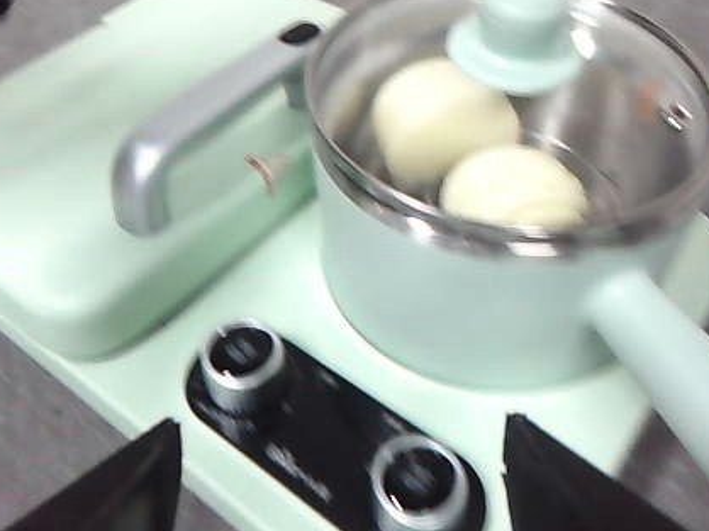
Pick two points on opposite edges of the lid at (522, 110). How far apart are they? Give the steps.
Physical size ≈ 15.5 cm
Edge pixels: (319, 146), (708, 78)
Size in pixels = √((708 − 319)² + (146 − 78)²) = 395 px
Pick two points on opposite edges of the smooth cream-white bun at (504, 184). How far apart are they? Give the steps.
Physical size ≈ 5.5 cm
Edge pixels: (445, 181), (584, 190)
Size in pixels = √((584 − 445)² + (190 − 181)²) = 139 px
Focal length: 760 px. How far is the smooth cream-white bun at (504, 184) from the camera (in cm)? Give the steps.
Depth = focal length × physical size ÷ size in pixels = 760 × 5.5 ÷ 139 = 30.1 cm
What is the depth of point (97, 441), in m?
0.359
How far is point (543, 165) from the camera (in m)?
0.301
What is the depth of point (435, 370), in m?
0.310
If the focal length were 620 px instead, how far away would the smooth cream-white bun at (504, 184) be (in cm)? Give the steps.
Depth = focal length × physical size ÷ size in pixels = 620 × 5.5 ÷ 139 = 24.5 cm
